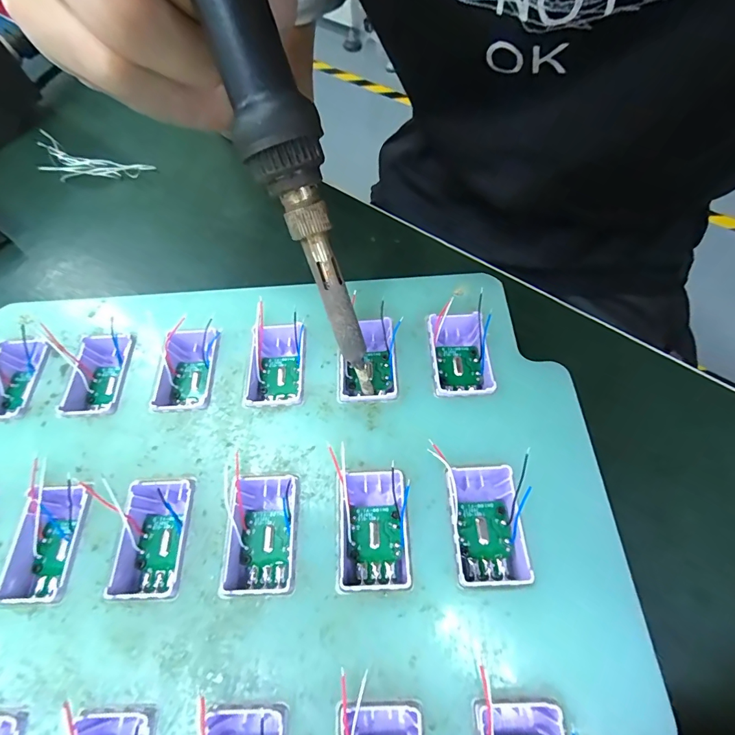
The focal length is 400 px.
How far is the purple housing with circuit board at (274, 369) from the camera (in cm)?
14.5
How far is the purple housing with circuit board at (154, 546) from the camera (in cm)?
12.0
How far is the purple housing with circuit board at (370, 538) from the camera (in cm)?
11.9
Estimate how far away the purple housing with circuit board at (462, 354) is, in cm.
14.2
